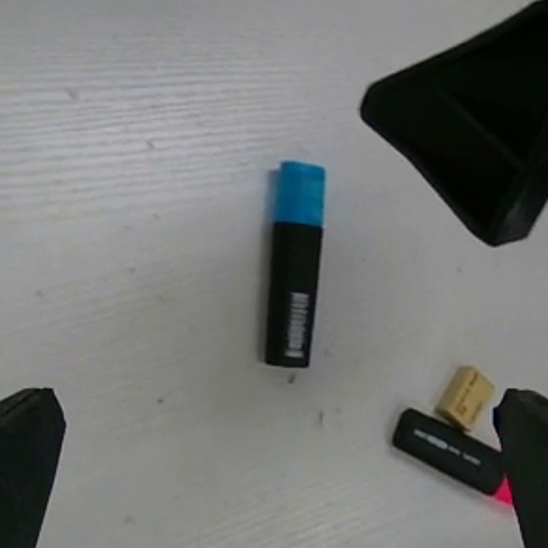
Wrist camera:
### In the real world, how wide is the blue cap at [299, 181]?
Approximately 2.4 cm

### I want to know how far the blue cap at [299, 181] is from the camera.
Approximately 37.3 cm

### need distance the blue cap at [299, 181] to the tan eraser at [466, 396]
Approximately 15.7 cm

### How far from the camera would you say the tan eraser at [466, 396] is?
Approximately 42.3 cm

